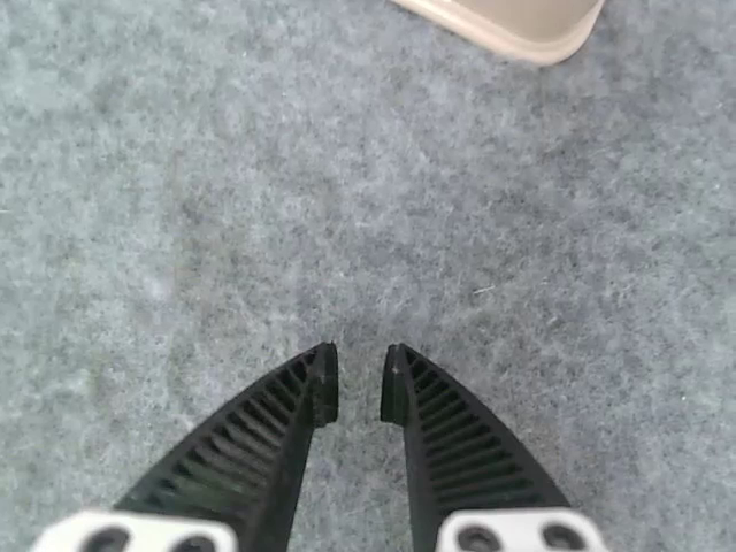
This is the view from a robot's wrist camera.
Operator: What depth does the camera see the surface at (626,478) at?
Robot: Roughly 14.1cm.
Operator: Camera distance of the surface at (307,67)?
Robot: Roughly 14.8cm.
Operator: What depth does the camera see the surface at (101,385) at?
Robot: Roughly 13.4cm.
